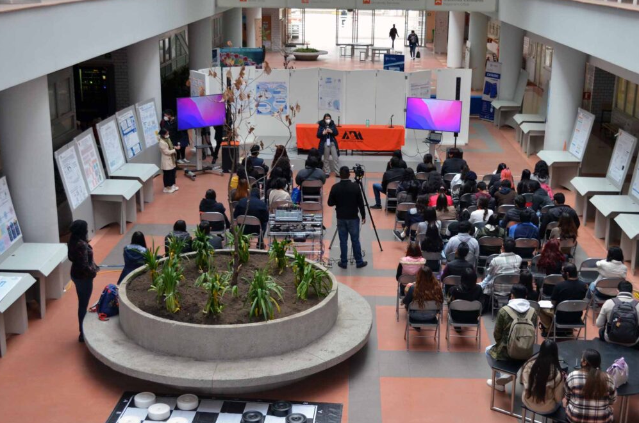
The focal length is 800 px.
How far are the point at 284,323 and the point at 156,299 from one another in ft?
5.47

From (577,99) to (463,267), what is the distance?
376 inches

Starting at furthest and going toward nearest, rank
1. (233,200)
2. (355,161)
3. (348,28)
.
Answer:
(348,28) > (355,161) > (233,200)

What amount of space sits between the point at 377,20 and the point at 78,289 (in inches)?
2152

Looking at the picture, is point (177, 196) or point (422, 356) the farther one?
point (177, 196)

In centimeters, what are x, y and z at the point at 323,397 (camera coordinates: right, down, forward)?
(4, 210, 907)

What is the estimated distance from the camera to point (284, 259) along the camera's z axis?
1066 cm

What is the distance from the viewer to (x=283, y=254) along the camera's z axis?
1061cm

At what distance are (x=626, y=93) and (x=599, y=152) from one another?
88.4 inches

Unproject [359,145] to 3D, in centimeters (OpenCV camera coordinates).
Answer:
(102, -169, 2059)

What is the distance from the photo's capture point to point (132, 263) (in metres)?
10.6

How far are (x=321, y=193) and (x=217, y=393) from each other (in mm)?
6936

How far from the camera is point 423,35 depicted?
158 feet

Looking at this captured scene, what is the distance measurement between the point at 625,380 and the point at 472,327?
3.01 metres

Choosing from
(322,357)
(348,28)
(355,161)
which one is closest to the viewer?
(322,357)

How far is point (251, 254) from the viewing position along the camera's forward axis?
11.4m

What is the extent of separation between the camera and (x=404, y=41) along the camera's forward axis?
4681 cm

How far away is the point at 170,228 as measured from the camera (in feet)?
48.7

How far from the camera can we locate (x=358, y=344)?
9645mm

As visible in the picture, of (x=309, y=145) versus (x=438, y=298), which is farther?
(x=309, y=145)

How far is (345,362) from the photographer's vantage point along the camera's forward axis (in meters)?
9.91

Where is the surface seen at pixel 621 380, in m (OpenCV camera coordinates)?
(3.07, 1.72, 8.12)

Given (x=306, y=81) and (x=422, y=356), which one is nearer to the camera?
(x=422, y=356)
